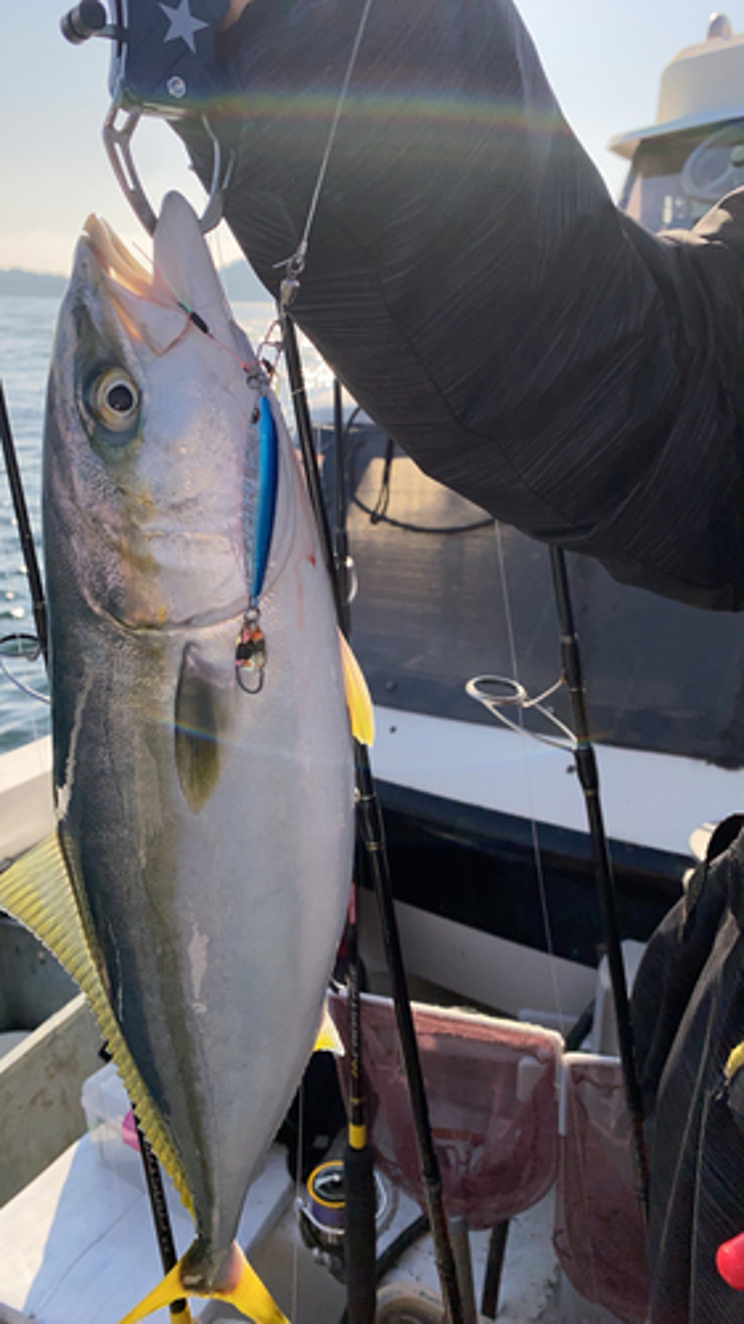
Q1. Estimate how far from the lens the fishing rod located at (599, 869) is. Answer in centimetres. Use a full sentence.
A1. The distance from the camera to the fishing rod located at (599, 869) is 109.6 cm.

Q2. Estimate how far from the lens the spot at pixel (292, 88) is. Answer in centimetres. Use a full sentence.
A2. The distance from the camera to the spot at pixel (292, 88) is 56.1 cm.

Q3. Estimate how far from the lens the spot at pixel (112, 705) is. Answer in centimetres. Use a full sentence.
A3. The distance from the camera to the spot at pixel (112, 705) is 65.4 cm.

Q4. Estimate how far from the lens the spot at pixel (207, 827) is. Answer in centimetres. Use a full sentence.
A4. The distance from the camera to the spot at pixel (207, 827) is 66.0 cm.

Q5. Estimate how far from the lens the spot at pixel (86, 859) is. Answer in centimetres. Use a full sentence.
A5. The distance from the camera to the spot at pixel (86, 859) is 68.7 cm.

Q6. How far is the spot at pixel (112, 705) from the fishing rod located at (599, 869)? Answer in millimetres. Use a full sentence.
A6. The fishing rod located at (599, 869) lies at a distance from the spot at pixel (112, 705) of about 644 mm.

